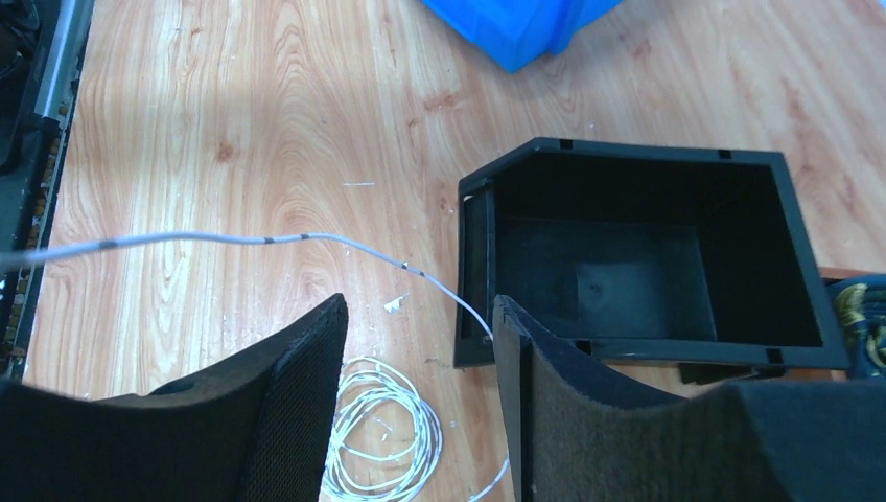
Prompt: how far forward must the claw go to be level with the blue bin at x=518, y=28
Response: About 23.5 centimeters.

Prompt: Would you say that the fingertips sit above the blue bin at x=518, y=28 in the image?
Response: No.

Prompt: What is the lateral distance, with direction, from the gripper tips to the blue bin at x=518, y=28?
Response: Around 6.0 centimeters right.

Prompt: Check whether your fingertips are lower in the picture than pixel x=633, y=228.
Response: Yes.

